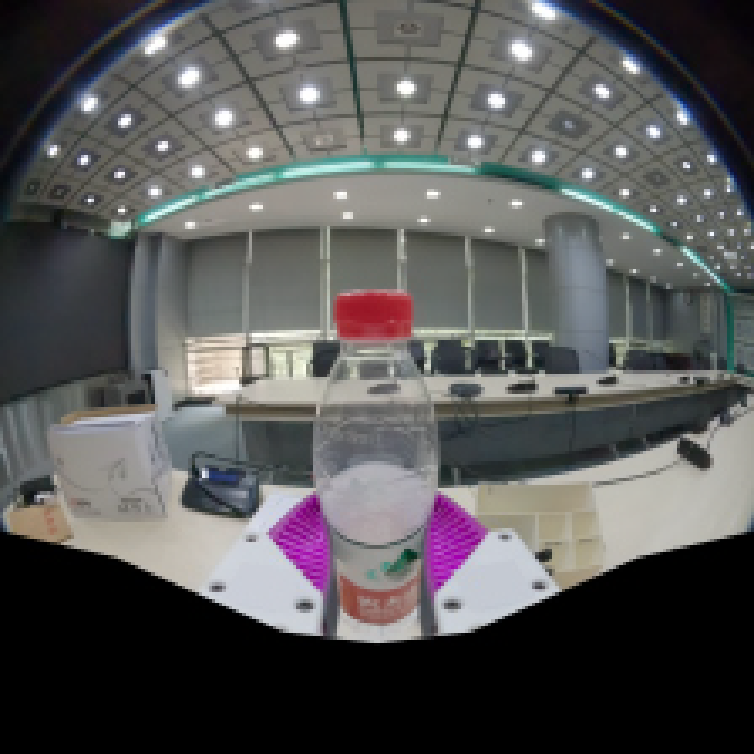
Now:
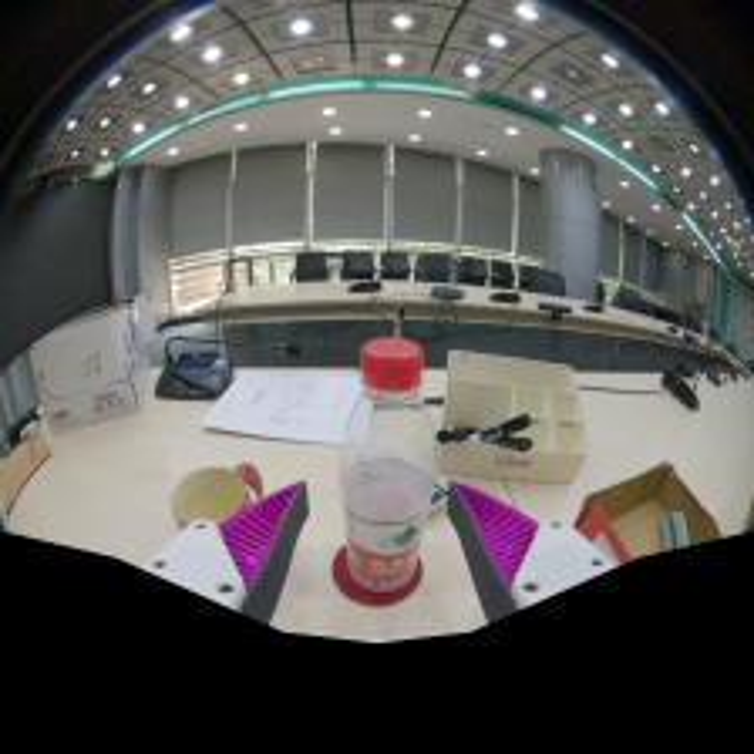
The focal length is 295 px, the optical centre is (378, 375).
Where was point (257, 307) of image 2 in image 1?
[276, 406]
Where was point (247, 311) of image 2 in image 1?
[266, 409]
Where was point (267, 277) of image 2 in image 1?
[284, 366]
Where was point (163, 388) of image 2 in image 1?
[189, 499]
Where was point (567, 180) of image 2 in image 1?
[571, 246]
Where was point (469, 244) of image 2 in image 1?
[482, 327]
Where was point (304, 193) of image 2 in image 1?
[320, 280]
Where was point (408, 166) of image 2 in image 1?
[419, 250]
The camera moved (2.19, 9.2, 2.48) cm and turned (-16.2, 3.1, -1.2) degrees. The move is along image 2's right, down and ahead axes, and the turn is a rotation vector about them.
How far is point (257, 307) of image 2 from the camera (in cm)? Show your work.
Match in image 1: (276, 406)
Lens distortion: too large to triangulate
Depth by eye ≈ 157.6 cm
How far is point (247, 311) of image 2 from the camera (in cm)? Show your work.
Match in image 1: (266, 409)
Lens distortion: too large to triangulate
Depth by eye ≈ 157.4 cm
